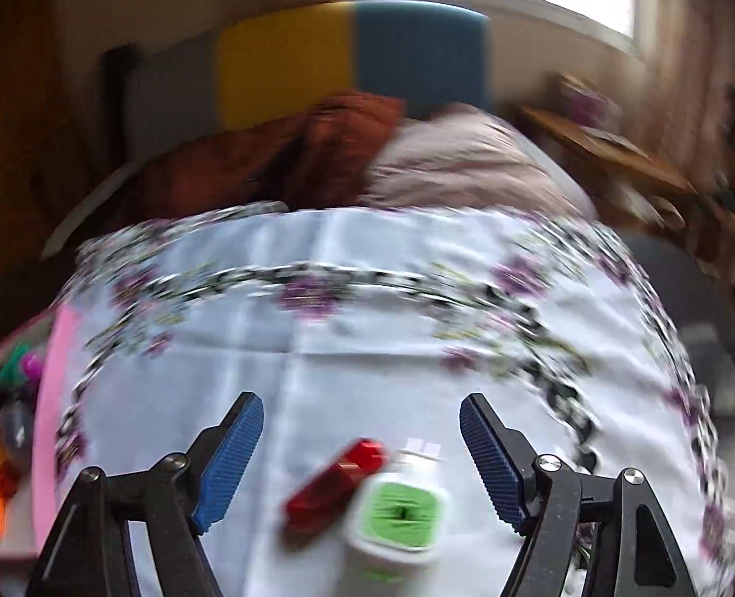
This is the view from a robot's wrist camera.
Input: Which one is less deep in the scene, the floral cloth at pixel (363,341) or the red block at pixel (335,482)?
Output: The red block.
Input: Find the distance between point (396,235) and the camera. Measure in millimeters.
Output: Approx. 352 mm.
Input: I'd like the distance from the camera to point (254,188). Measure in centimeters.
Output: Approx. 55.9 cm.
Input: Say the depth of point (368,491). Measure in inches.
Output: Approx. 5.6 in.
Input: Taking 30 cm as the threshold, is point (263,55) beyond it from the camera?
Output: Yes.
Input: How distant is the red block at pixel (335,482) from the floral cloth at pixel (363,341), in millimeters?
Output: Approx. 120 mm.
